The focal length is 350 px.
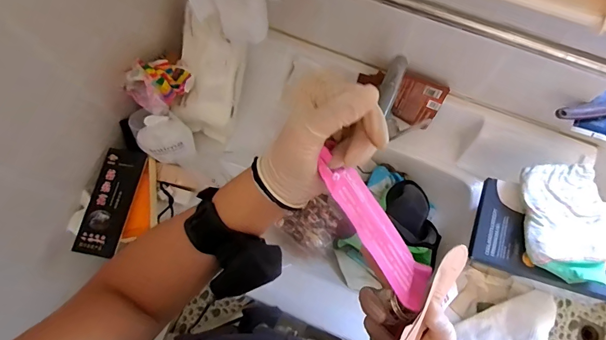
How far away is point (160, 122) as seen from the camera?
55.1 centimetres

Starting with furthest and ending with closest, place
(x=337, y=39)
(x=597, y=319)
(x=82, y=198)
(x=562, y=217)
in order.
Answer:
(x=597, y=319) → (x=337, y=39) → (x=82, y=198) → (x=562, y=217)

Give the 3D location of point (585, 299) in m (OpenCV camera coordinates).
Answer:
(1.049, 0.481, 1.281)

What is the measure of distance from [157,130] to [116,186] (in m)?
0.119

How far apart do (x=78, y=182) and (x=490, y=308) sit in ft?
2.348

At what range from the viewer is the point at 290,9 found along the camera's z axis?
654 mm

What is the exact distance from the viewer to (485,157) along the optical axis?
0.671 meters

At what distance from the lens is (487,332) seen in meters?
0.568

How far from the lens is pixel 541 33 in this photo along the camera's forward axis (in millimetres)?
483

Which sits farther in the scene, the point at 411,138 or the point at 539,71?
the point at 411,138

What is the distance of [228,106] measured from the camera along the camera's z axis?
25.65 inches

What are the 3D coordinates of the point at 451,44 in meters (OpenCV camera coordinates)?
(0.250, -0.211, 0.594)

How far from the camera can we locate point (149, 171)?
621 mm

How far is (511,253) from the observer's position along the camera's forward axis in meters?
0.527

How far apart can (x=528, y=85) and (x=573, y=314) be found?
1174 millimetres

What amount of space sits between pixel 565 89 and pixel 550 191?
0.160 metres

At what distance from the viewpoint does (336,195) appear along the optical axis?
281 millimetres

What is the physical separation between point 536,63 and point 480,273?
35.5 cm

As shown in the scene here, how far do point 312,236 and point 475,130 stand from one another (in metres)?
0.367

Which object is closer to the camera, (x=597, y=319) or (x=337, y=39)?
(x=337, y=39)

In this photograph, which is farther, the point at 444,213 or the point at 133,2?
the point at 444,213

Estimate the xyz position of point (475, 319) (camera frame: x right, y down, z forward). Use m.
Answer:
(0.288, 0.249, 0.578)

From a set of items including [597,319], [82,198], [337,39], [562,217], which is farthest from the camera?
[597,319]
